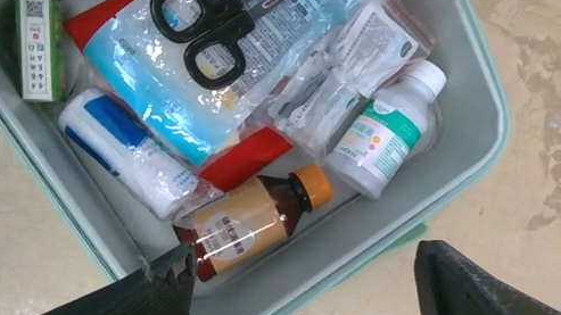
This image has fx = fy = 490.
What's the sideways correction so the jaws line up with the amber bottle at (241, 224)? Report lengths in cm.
The side-to-side move that centers the gripper on the amber bottle at (241, 224) is 5.1 centimeters to the left.
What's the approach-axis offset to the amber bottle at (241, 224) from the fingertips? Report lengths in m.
The amber bottle at (241, 224) lies ahead of the gripper tips, along the gripper axis, by 0.091 meters.
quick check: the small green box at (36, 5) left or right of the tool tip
Measured against the claw, the small green box at (36, 5) lies left.
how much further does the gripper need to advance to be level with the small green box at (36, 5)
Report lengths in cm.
The fingertips would come level with the small green box at (36, 5) after a forward move of 15.0 centimeters.
